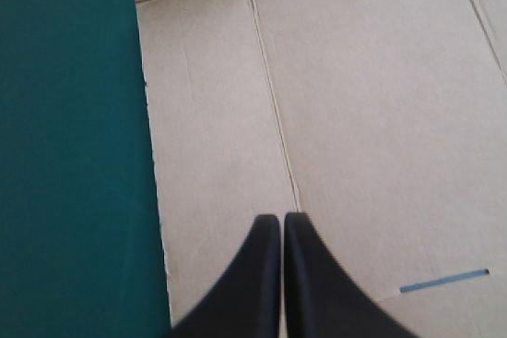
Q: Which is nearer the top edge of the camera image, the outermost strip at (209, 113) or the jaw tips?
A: the outermost strip at (209, 113)
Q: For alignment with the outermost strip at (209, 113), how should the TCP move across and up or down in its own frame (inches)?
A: left by 2.1; down by 1.7
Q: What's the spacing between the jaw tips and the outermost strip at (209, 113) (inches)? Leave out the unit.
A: 9.7
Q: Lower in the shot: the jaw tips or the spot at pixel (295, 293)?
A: the spot at pixel (295, 293)
